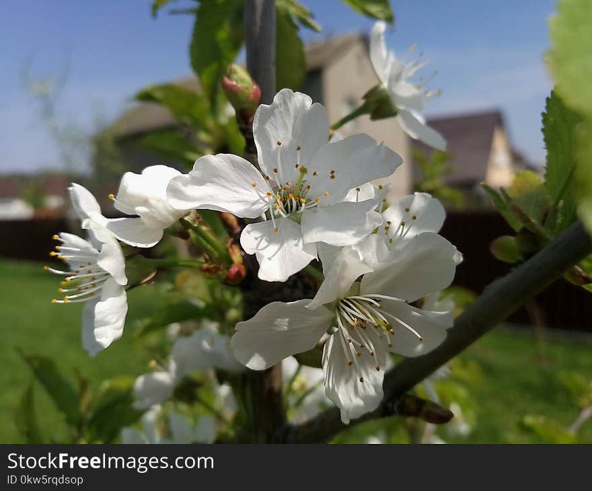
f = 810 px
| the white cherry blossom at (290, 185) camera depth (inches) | 5.0 |
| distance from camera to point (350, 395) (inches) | 4.8 |
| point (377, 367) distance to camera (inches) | 4.9 |
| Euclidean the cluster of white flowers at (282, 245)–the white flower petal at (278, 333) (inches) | 0.5 |
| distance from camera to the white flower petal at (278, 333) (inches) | 4.5 |
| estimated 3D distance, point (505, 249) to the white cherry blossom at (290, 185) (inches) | 1.4 |
